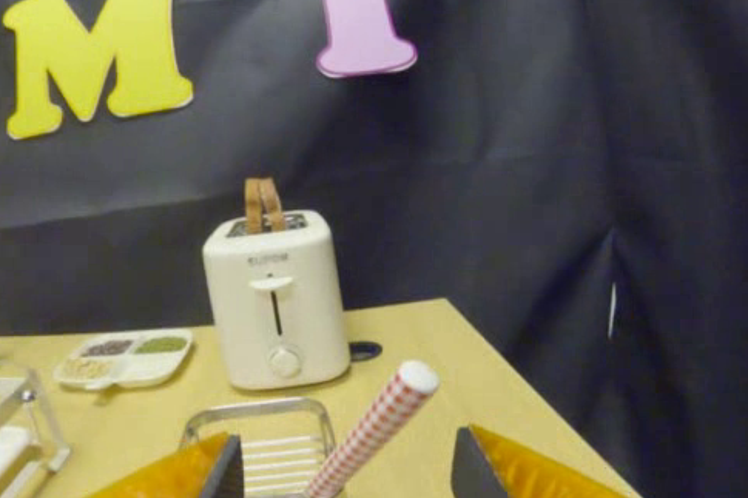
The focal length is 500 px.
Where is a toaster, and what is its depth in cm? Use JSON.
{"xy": [269, 269], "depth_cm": 44.0}
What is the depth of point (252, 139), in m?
0.756
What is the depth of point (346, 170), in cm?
78.2
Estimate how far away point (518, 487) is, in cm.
10.6
